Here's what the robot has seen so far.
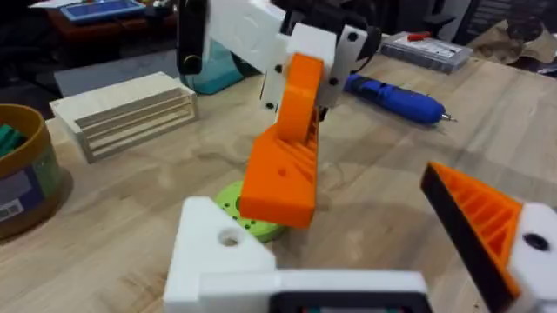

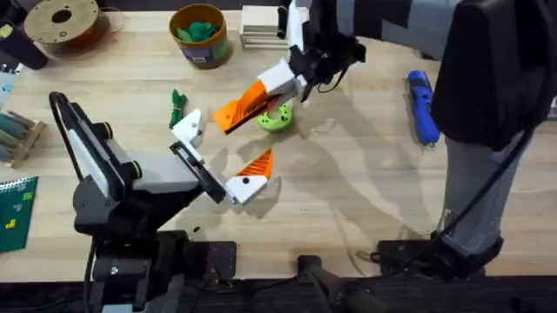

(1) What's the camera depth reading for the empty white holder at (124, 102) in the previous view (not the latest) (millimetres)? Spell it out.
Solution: four hundred eighty-two millimetres
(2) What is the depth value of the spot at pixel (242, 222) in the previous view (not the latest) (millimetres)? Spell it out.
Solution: three hundred forty-four millimetres
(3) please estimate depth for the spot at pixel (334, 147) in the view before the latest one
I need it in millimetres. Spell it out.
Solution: four hundred ninety-nine millimetres
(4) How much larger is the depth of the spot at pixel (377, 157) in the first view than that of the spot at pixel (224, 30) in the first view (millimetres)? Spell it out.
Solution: one hundred eighty-two millimetres
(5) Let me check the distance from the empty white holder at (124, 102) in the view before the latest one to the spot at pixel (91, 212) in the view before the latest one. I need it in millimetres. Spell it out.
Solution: one hundred eighty-five millimetres
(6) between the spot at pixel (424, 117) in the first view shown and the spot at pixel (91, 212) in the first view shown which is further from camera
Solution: the spot at pixel (424, 117) in the first view shown
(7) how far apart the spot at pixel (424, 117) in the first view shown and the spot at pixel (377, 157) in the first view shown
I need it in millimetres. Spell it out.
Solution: one hundred thirty-eight millimetres
